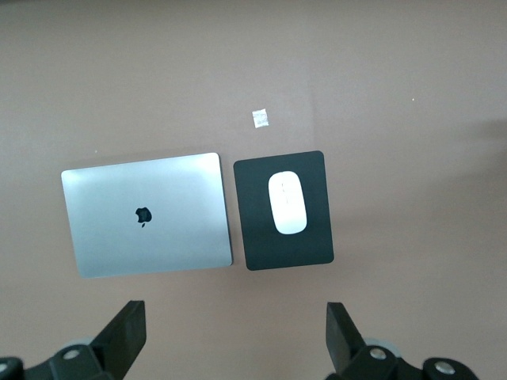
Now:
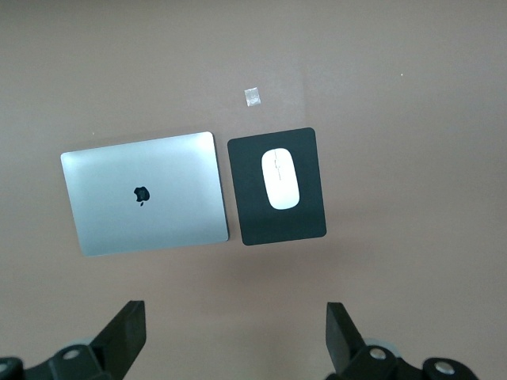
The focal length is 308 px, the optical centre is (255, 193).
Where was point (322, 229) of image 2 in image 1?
[330, 256]
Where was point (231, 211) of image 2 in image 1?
[236, 235]
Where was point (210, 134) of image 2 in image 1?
[216, 155]
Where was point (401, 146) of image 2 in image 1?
[412, 172]
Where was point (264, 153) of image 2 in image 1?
[272, 176]
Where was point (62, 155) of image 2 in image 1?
[63, 173]
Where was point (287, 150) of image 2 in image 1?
[295, 174]
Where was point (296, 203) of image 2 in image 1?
[303, 228]
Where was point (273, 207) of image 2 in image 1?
[279, 231]
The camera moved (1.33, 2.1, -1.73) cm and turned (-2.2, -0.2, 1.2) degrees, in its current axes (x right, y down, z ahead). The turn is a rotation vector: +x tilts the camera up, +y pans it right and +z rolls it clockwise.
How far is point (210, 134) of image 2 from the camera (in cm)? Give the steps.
In image 1: (216, 155)
Lens distortion: small
Corrected for the turn = (216, 155) rotated by (2.2, 0.2, -1.2) degrees = (216, 144)
Parallax in y = 144 - 134 = 10 px
Pixels from centre = 144 - 193 = -49 px
Depth = (focal length · move down - pixels from centre · move ahead) / parallax = (308 · 2.1 - (-49) · (-1.73)) / 10 = (646.8 - 84.77) / 10 = 562.03 / 10 = 56.2 cm
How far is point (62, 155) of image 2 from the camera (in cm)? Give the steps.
In image 1: (63, 173)
Lens distortion: small
Corrected for the turn = (63, 173) rotated by (2.2, 0.2, -1.2) degrees = (63, 165)
Parallax in y = 165 - 155 = 10 px
Pixels from centre = 165 - 193 = -28 px
Depth = (focal length · move down - pixels from centre · move ahead) / parallax = (308 · 2.1 - (-28) · (-1.73)) / 10 = (646.8 - 48.44) / 10 = 598.36 / 10 = 59.8 cm
